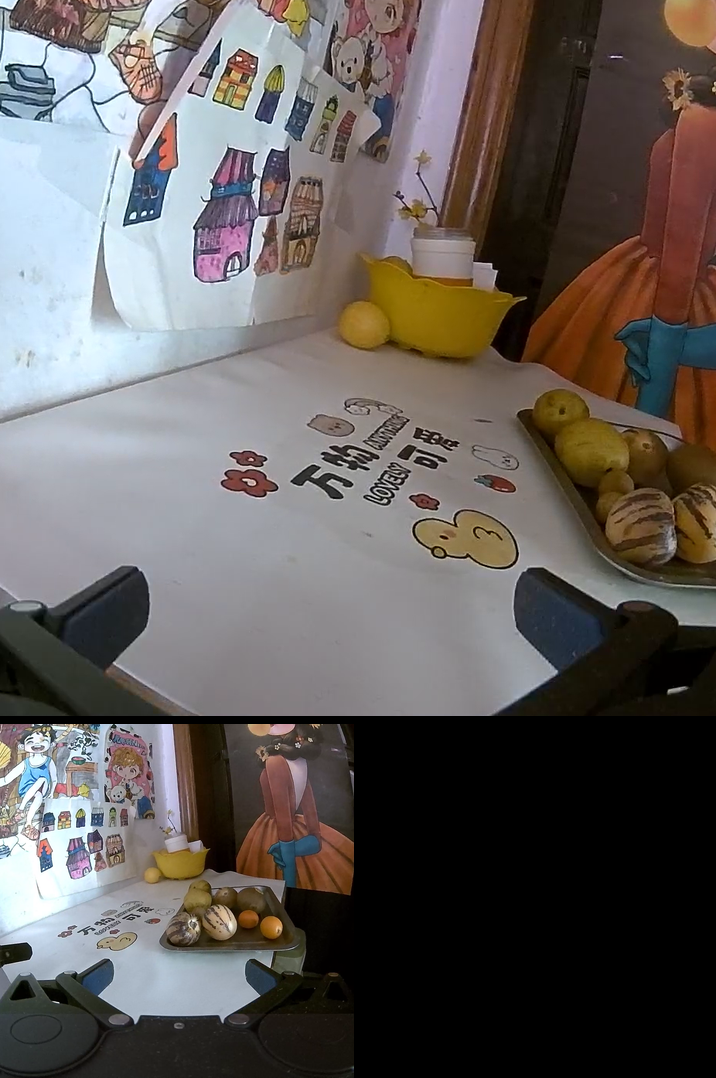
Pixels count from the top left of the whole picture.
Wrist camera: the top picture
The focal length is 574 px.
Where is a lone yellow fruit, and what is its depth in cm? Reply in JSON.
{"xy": [363, 325], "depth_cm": 65.4}
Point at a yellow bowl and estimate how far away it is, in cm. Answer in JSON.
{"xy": [435, 310], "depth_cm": 65.9}
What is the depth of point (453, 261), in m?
0.68
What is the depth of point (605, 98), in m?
0.82
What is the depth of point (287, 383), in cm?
49.0
